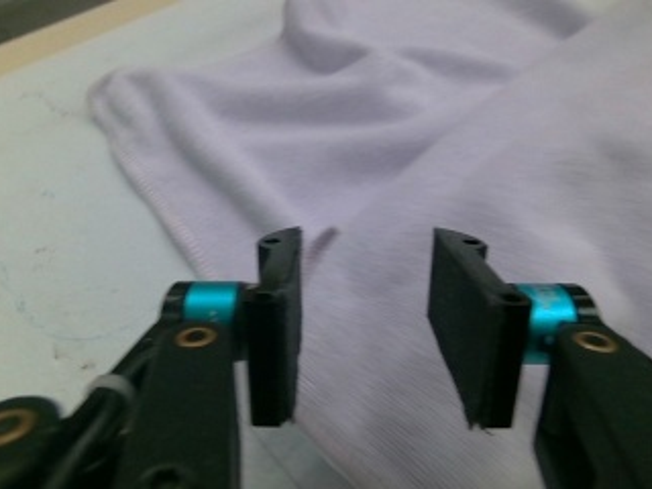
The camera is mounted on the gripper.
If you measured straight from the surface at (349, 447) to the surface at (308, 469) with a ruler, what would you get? 16mm
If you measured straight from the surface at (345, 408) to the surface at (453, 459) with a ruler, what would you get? 39mm
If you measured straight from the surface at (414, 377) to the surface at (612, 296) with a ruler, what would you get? 93mm
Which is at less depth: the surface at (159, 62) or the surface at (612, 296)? The surface at (612, 296)
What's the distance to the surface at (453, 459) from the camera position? 146mm
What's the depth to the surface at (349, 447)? 150mm
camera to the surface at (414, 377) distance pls 156mm
